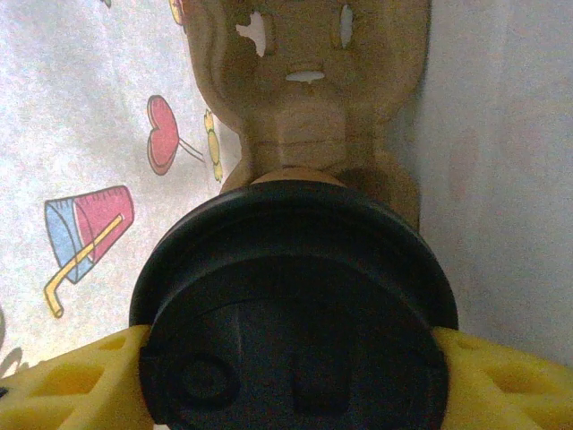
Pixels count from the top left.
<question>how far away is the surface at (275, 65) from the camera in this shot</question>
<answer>18.7 centimeters</answer>
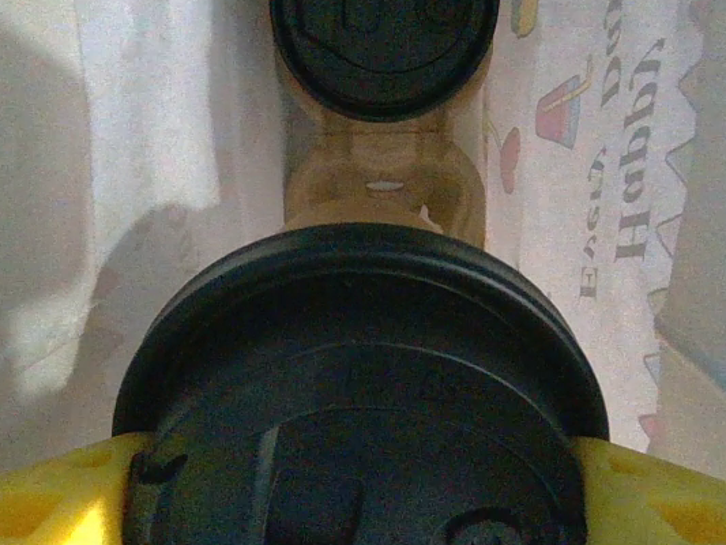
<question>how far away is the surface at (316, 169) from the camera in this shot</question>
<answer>27.7 centimeters</answer>
